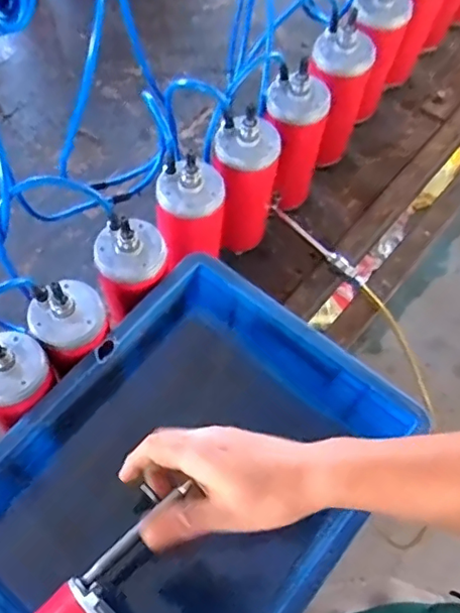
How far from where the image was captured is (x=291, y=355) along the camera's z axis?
0.60 m

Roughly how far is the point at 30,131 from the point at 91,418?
1.552ft

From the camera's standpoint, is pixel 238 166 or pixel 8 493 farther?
pixel 238 166

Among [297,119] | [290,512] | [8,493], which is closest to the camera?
[290,512]

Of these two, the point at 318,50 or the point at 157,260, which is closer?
the point at 157,260

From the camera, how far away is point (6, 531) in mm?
523

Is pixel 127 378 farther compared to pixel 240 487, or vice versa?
pixel 127 378

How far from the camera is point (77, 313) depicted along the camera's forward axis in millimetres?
534

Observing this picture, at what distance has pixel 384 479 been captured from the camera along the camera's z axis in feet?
1.29

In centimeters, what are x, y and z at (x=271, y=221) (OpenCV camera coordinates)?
(5.5, -11.4, 79.4)

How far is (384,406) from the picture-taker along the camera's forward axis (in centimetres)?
55.0

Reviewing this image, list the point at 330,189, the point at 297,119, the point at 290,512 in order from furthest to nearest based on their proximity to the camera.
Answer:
the point at 330,189 → the point at 297,119 → the point at 290,512

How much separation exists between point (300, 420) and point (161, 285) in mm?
230

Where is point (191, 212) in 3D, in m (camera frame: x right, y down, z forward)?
(-0.043, -0.099, 0.616)

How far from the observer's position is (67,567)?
0.54 m

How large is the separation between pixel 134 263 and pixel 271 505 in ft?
0.93

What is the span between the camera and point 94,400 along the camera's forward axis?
1.970 ft

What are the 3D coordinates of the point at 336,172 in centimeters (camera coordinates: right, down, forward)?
(15.1, -18.9, 85.4)

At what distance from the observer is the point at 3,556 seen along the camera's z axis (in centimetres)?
51.8

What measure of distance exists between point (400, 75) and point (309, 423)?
577 mm

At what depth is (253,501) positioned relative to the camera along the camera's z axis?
399mm

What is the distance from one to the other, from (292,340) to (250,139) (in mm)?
235

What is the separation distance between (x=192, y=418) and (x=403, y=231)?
121.5cm
